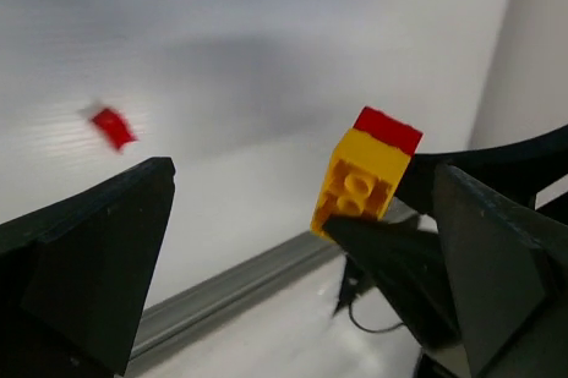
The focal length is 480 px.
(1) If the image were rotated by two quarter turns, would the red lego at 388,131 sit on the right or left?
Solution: Left
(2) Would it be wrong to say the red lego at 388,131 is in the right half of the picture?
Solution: No
